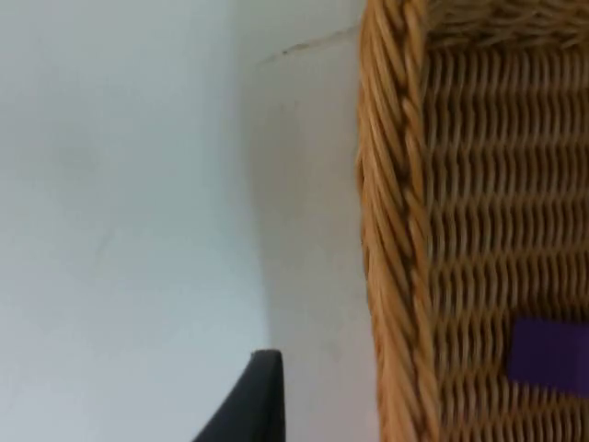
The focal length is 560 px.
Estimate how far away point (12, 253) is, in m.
0.188
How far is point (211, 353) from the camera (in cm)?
21.4
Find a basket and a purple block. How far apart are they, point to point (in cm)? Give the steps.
Basket: pixel (473, 163), depth ~ 24.0 cm
Purple block: pixel (548, 356), depth ~ 24.5 cm
Offset across the image ~ 8.9 cm
Depth offset = 24.5 - 24.0 = 0.5 cm
Straight-line distance = sqrt(offset across the image**2 + depth offset**2) = sqrt(8.9**2 + 0.5**2) = 8.9 cm
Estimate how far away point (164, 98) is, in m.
0.201
